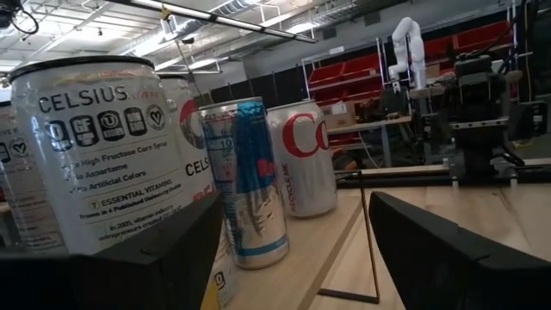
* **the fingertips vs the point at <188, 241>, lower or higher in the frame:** Higher.
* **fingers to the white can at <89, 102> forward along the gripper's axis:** 2.7cm.
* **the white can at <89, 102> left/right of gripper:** Left.
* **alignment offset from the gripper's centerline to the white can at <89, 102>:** 9.4cm to the left, then 3.7cm up.
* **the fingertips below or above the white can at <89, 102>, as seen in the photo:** Below.
